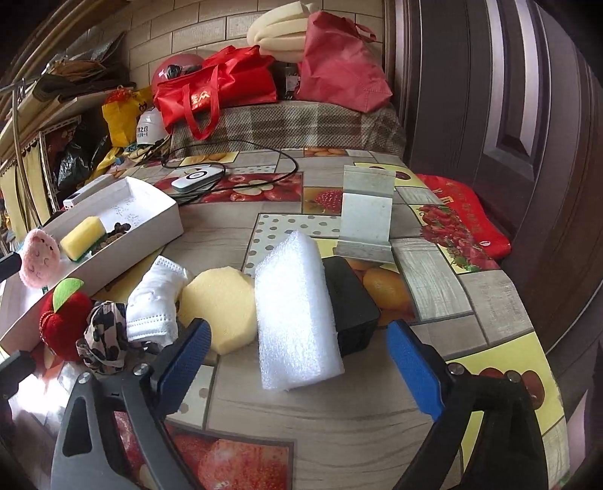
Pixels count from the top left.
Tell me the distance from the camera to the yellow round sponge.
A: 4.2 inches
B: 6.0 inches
B: 6.0 inches
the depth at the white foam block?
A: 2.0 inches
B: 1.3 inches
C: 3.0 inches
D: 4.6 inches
D: 4.6 inches
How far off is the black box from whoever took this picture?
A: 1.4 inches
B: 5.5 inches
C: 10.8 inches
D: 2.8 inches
B: 5.5 inches
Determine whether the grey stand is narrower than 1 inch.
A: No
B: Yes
A: No
